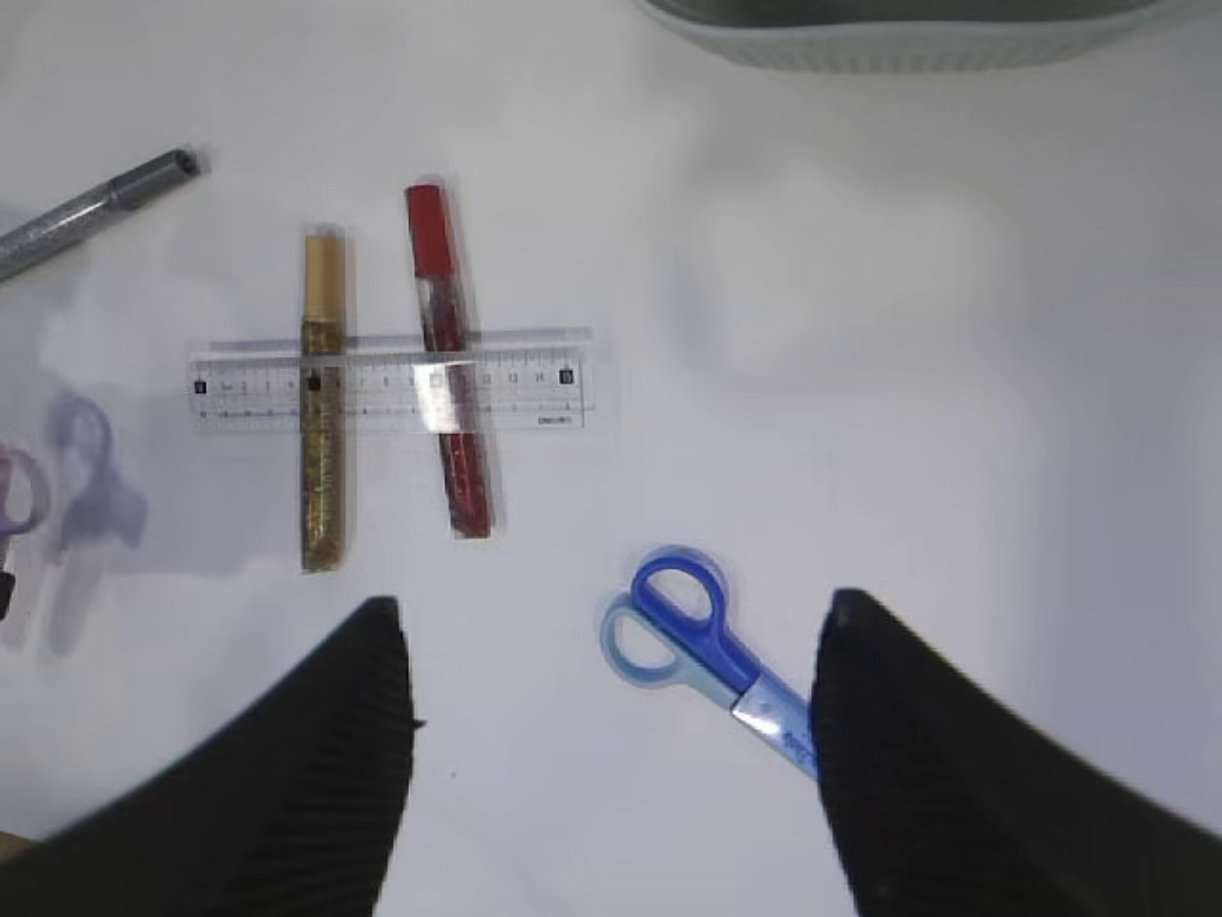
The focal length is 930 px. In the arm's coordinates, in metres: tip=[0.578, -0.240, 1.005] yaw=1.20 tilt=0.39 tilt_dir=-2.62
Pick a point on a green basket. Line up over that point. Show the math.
Green basket: pixel (898, 35)
Spot straight below the gripper: (782, 388)
Offset right in the image ~ 0.032 m
Offset up in the image ~ 0.094 m
Image right, in the arm's axes = (cos(yaw), sin(yaw)) = (cos(1.20), sin(1.20)) = (0.362, 0.932)
Image up, in the arm's axes = (-sin(yaw), cos(yaw)) = (-0.932, 0.362)
Move = offset right * image right + offset up * image up = 0.032 * (0.362, 0.932) + 0.094 * (-0.932, 0.362) = (-0.076, 0.064) m
New position = tip + move = (0.578, -0.240) + (-0.076, 0.064) = (0.502, -0.176) m
Distance to move = sqrt((-0.076)**2 + 0.064**2) = 0.099 m
Already lined up (within 0.02 m)? 0.099 >= 0.02, so no
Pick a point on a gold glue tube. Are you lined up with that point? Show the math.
Gold glue tube: pixel (321, 409)
Spot straight below the gripper: (782, 388)
Offset right in the image ~ -0.174 m
Offset up in the image ~ -0.014 m
Image right, in the arm's axes = (cos(yaw), sin(yaw)) = (cos(1.20), sin(1.20)) = (0.362, 0.932)
Image up, in the arm's axes = (-sin(yaw), cos(yaw)) = (-0.932, 0.362)
Move = offset right * image right + offset up * image up = -0.174 * (0.362, 0.932) + (-0.014) * (-0.932, 0.362) = (-0.050, -0.167) m
New position = tip + move = (0.578, -0.240) + (-0.050, -0.167) = (0.528, -0.407) m
Distance to move = sqrt((-0.050)**2 + (-0.167)**2) = 0.174 m
Lined up (within 0.02 m)? 0.174 >= 0.02, so no
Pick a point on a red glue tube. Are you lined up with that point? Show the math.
Red glue tube: pixel (464, 484)
Spot straight below the gripper: (782, 388)
Offset right in the image ~ -0.114 m
Offset up in the image ~ -0.039 m
Image right, in the arm's axes = (cos(yaw), sin(yaw)) = (cos(1.20), sin(1.20)) = (0.362, 0.932)
Image up, in the arm's axes = (-sin(yaw), cos(yaw)) = (-0.932, 0.362)
Move = offset right * image right + offset up * image up = -0.114 * (0.362, 0.932) + (-0.039) * (-0.932, 0.362) = (-0.005, -0.120) m
New position = tip + move = (0.578, -0.240) + (-0.005, -0.120) = (0.573, -0.360) m
Distance to move = sqrt((-0.005)**2 + (-0.120)**2) = 0.120 m
Lined up (within 0.02 m)? 0.120 >= 0.02, so no
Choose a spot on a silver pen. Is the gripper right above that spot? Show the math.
Silver pen: pixel (96, 213)
Spot straight below the gripper: (782, 388)
Offset right in the image ~ -0.274 m
Offset up in the image ~ 0.060 m
Image right, in the arm's axes = (cos(yaw), sin(yaw)) = (cos(1.20), sin(1.20)) = (0.362, 0.932)
Image up, in the arm's axes = (-sin(yaw), cos(yaw)) = (-0.932, 0.362)
Move = offset right * image right + offset up * image up = -0.274 * (0.362, 0.932) + 0.060 * (-0.932, 0.362) = (-0.155, -0.234) m
New position = tip + move = (0.578, -0.240) + (-0.155, -0.234) = (0.423, -0.474) m
Distance to move = sqrt((-0.155)**2 + (-0.234)**2) = 0.281 m
Lined up (within 0.02 m)? 0.281 >= 0.02, so no
